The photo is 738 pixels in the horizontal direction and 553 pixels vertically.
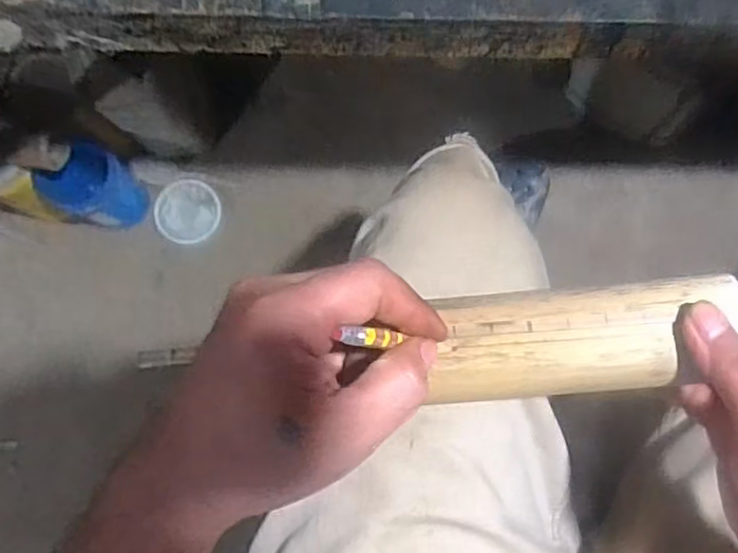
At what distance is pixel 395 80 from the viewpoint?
0.913m

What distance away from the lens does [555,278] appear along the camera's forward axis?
2.782 ft

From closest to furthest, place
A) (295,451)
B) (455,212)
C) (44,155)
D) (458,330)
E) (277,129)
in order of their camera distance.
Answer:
(295,451) → (458,330) → (455,212) → (44,155) → (277,129)

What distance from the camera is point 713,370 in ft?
0.829

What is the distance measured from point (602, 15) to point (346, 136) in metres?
0.583

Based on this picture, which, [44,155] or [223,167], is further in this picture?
[223,167]

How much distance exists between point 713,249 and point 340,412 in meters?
0.792

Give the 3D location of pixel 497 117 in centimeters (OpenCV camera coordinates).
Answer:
(18.3, -21.9, 89.2)

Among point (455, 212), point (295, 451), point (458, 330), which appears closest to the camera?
point (295, 451)

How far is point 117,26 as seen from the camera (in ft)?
1.363

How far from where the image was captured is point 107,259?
91.9 centimetres

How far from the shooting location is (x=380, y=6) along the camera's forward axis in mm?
388

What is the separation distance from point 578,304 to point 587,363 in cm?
2.8

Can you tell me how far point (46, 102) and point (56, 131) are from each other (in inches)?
1.46

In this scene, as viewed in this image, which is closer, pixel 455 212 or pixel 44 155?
pixel 455 212

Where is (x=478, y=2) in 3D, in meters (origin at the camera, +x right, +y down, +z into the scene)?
(0.066, -0.159, 0.381)

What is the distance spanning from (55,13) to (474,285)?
28.6 cm

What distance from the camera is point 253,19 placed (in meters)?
0.401

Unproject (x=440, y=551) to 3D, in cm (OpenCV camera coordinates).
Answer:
(3.8, 14.3, 32.6)

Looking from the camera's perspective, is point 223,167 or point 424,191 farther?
point 223,167

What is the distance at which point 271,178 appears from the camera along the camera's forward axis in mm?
932

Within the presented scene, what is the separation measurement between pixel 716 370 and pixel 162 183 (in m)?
0.796

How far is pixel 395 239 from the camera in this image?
0.368 metres
